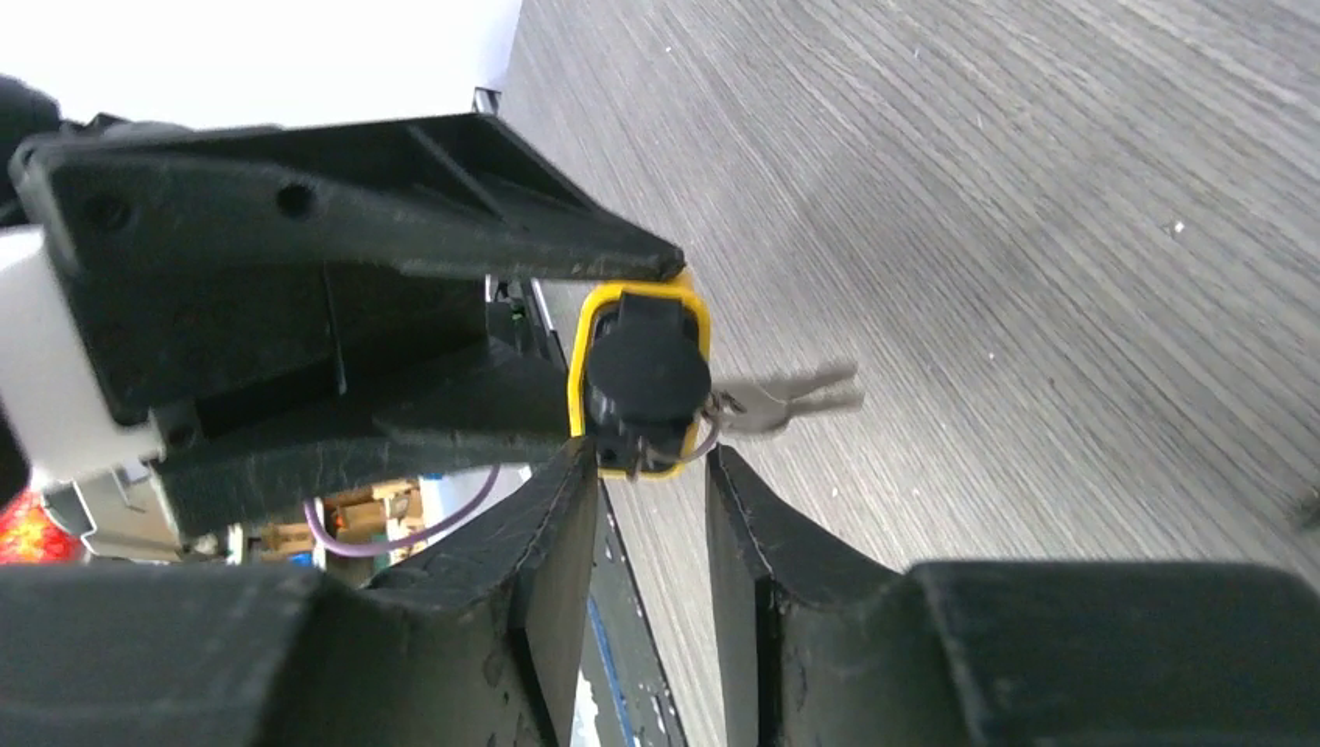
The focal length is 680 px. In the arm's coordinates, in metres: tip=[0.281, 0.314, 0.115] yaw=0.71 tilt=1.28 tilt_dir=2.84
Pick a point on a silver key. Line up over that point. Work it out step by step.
Silver key: at (763, 403)
Where the gripper would land: (946, 445)
Error right in the picture ≈ 0.016 m (measured parallel to the ground, though from here the point appears left of the landing spot)
Error up in the picture ≈ 0.011 m
Picture right, in the arm's axes = (cos(yaw), sin(yaw)) = (cos(0.71), sin(0.71)) = (0.758, 0.652)
Picture up, in the arm's axes = (-sin(yaw), cos(yaw)) = (-0.652, 0.758)
Move = error right * picture right + error up * picture up = 0.016 * (0.758, 0.652) + 0.011 * (-0.652, 0.758) = (0.005, 0.019) m
Target = tip + move = (0.281, 0.314) + (0.005, 0.019) = (0.286, 0.333) m
Distance to move = sqrt(0.005^2 + 0.019^2) = 0.01965 m
Lined up already (within 0.02 m)? 0.01965 < 0.02, so yes
